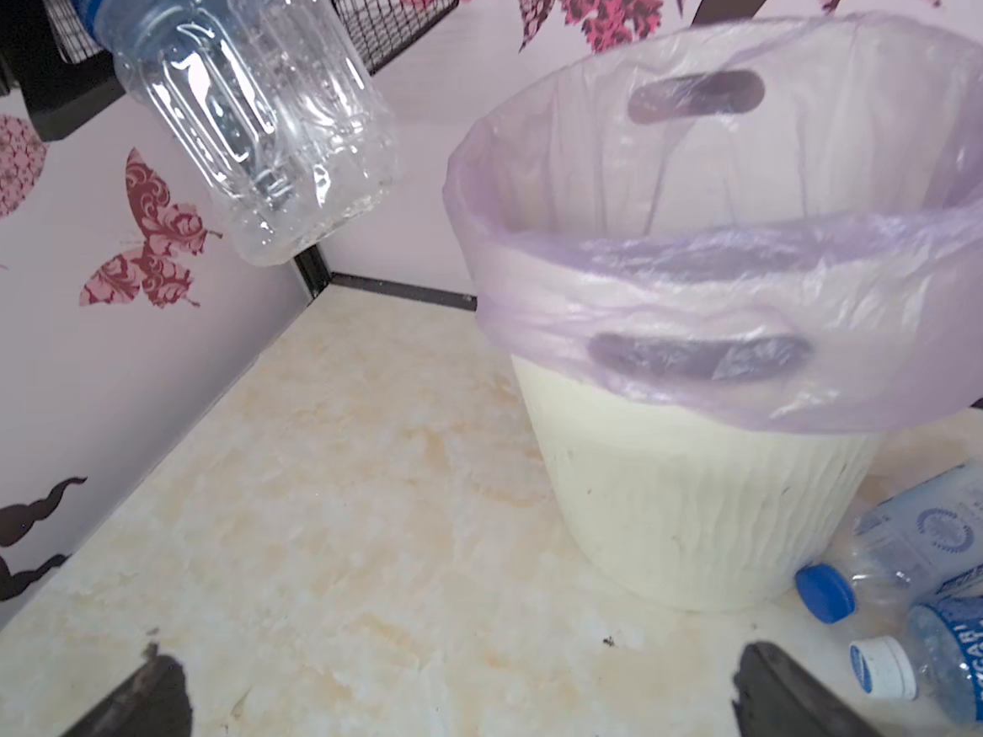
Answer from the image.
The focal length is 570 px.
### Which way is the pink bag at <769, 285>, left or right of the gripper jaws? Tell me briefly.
Going by the photo, right.

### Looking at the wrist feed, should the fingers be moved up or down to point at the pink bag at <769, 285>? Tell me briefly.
Looks like up.

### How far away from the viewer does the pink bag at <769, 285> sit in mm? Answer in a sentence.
I'd estimate 194 mm.

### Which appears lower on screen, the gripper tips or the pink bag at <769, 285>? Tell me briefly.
The gripper tips are lower in the picture.

